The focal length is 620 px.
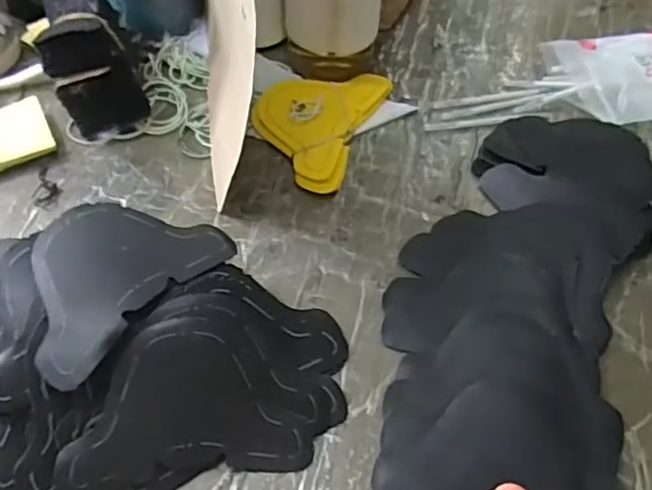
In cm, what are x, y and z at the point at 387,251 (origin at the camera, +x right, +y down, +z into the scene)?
(4.4, 0.5, 44.6)

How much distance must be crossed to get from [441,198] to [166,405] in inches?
9.95

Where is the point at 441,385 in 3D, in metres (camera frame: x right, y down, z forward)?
(0.071, 0.086, 0.381)

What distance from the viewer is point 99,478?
0.333m

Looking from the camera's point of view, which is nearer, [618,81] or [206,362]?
[206,362]

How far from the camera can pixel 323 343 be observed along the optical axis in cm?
39.4

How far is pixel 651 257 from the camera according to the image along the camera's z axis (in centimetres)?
44.9

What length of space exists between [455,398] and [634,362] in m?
0.123

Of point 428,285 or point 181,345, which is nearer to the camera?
point 181,345

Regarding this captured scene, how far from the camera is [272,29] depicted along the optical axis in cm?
55.1

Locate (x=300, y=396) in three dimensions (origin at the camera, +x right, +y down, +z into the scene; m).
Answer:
(-0.015, 0.089, 0.367)

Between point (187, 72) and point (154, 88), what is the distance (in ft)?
0.106

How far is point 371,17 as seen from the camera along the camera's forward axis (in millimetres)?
515

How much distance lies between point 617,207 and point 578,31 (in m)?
0.229

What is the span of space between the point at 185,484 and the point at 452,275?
0.213 metres

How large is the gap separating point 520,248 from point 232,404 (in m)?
0.220

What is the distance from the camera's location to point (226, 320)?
0.368 m

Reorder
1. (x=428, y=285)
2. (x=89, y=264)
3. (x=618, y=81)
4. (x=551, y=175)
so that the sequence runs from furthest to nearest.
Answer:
(x=618, y=81)
(x=551, y=175)
(x=428, y=285)
(x=89, y=264)

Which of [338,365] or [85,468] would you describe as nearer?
[85,468]

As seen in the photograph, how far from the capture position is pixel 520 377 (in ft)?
1.236

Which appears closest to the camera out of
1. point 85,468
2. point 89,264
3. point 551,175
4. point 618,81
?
point 85,468

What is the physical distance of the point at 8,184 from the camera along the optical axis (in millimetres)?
473

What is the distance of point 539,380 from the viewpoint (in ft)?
1.235
